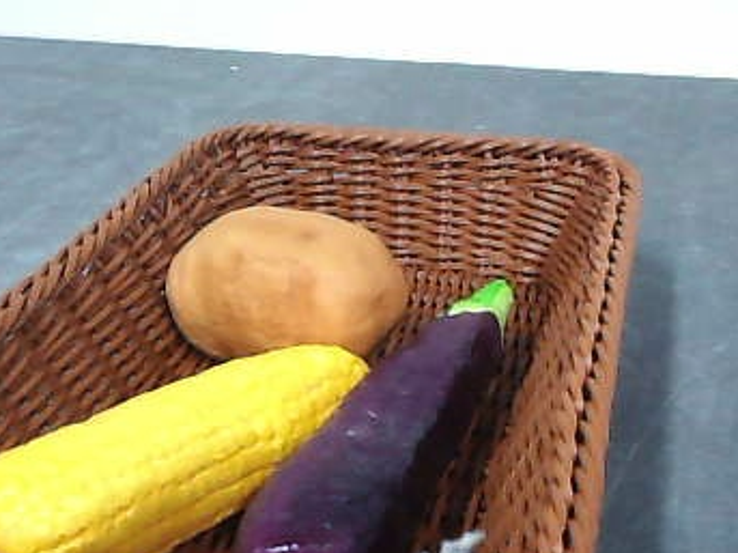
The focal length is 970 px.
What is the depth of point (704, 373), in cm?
38.6
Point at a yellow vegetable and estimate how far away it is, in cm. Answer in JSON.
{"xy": [108, 489], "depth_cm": 24.9}
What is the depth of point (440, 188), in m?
0.424
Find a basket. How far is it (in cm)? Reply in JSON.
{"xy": [467, 209], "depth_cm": 42.4}
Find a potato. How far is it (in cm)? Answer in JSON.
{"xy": [267, 278], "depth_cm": 32.1}
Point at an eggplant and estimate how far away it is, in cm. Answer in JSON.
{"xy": [334, 519], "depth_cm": 23.7}
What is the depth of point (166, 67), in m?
0.716
